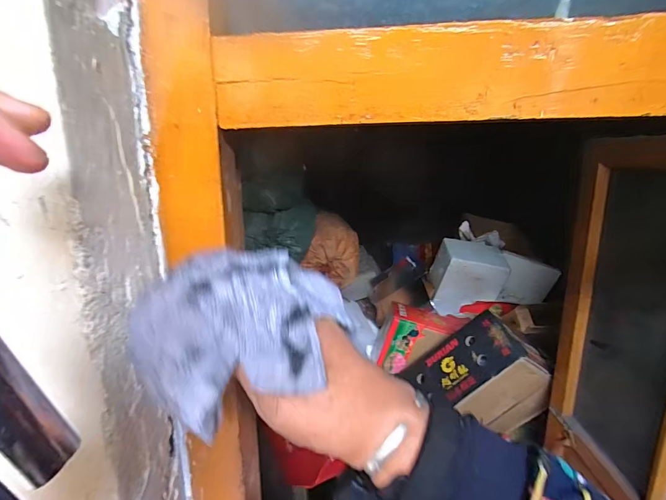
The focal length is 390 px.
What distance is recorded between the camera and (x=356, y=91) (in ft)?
0.82

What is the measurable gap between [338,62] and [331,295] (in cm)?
17.3

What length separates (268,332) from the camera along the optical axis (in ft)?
0.80

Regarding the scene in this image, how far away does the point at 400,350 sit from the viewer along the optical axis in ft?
4.97

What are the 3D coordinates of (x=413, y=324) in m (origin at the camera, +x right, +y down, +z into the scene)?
(0.304, 0.283, 1.470)

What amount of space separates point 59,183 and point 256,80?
131 mm

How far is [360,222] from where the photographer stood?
8.433ft

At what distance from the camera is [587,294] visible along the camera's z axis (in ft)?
3.46

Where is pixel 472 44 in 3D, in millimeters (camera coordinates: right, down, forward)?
(86, -125, 238)

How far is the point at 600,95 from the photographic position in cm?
23.7

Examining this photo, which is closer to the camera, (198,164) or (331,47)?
(331,47)

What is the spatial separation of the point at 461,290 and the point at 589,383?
2.004ft

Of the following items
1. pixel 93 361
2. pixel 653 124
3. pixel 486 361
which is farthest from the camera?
pixel 486 361

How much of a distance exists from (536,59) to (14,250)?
1.071 ft

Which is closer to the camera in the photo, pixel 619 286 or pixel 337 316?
pixel 337 316

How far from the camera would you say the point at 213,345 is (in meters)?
0.23

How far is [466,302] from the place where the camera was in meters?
1.66

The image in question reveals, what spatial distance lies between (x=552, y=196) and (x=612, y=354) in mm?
1077

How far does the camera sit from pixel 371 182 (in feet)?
8.07

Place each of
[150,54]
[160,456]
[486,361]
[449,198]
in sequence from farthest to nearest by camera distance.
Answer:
[449,198] > [486,361] > [160,456] > [150,54]

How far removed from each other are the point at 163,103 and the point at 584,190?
1.13 m

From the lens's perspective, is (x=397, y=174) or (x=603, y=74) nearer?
(x=603, y=74)

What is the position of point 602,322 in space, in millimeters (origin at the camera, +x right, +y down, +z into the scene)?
(744, 200, 1073)
